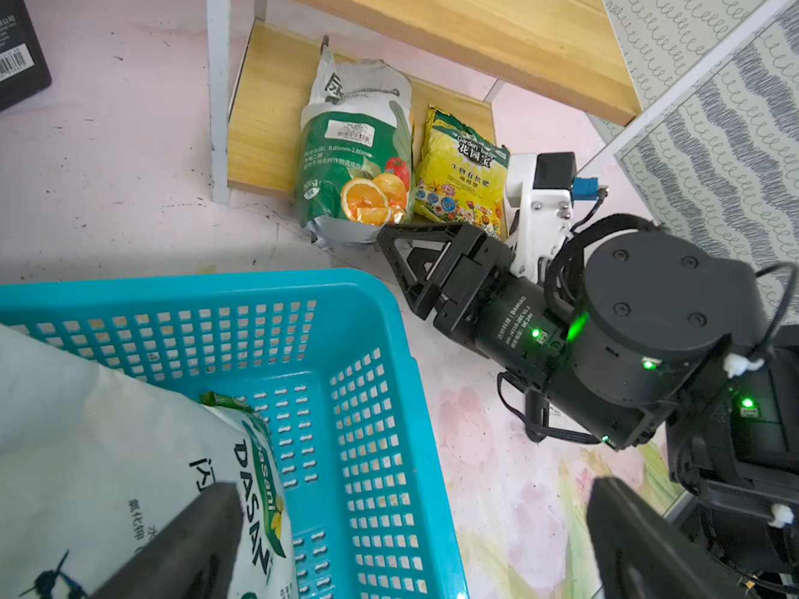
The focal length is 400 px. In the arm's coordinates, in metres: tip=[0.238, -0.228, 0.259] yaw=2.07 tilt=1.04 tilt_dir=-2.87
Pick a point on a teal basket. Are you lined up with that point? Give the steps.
Teal basket: at (292, 340)
Where the gripper would land if it went straight down: (298, 521)
Offset right in the picture ~ -0.024 m
Offset up in the picture ~ 0.108 m
Picture right, in the arm's axes = (cos(yaw), sin(yaw)) = (cos(2.07), sin(2.07)) = (-0.479, 0.878)
Picture up, in the arm's axes = (-sin(yaw), cos(yaw)) = (-0.878, -0.479)
Move = offset right * picture right + offset up * picture up = -0.024 * (-0.479, 0.878) + 0.108 * (-0.878, -0.479) = (-0.083, -0.073) m
New position = tip + move = (0.238, -0.228) + (-0.083, -0.073) = (0.155, -0.301) m
Length of the move = sqrt((-0.083)**2 + (-0.073)**2) = 0.111 m
Lined up (within 0.02 m)? 0.111 >= 0.02, so no
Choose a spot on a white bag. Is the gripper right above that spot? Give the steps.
White bag: at (24, 462)
Where the gripper would land if it went straight down: (298, 521)
Offset right in the picture ~ -0.103 m
Offset up in the picture ~ 0.012 m
Picture right, in the arm's axes = (cos(yaw), sin(yaw)) = (cos(2.07), sin(2.07)) = (-0.479, 0.878)
Picture up, in the arm's axes = (-sin(yaw), cos(yaw)) = (-0.878, -0.479)
Move = offset right * picture right + offset up * picture up = -0.103 * (-0.479, 0.878) + 0.012 * (-0.878, -0.479) = (0.039, -0.096) m
New position = tip + move = (0.238, -0.228) + (0.039, -0.096) = (0.277, -0.324) m
Length of the move = sqrt(0.039**2 + (-0.096)**2) = 0.104 m
Lined up (within 0.02 m)? 0.104 >= 0.02, so no
